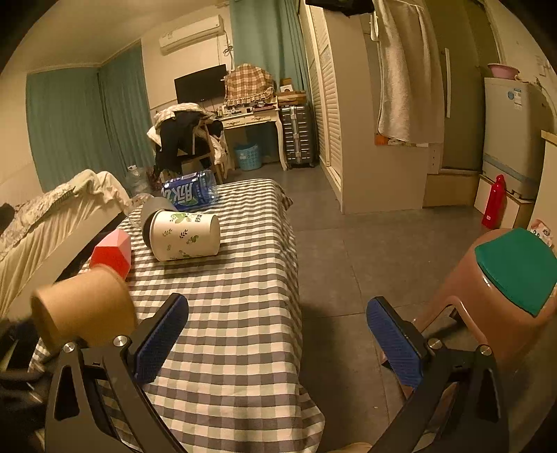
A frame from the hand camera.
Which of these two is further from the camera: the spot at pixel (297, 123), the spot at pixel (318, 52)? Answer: The spot at pixel (297, 123) is farther.
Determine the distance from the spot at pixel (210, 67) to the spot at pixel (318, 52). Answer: roughly 1.48 m
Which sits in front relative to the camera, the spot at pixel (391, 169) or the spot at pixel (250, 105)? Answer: The spot at pixel (391, 169) is in front.
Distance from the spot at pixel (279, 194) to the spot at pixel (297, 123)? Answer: About 1.96 m, straight-line.
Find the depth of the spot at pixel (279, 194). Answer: Roughly 0.46 m from the viewpoint.
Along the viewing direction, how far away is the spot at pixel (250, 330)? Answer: It's about 0.18 m away.
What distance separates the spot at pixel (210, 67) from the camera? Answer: It's about 2.02 m away.
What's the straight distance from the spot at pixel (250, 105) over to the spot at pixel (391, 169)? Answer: They're about 1.76 m apart.
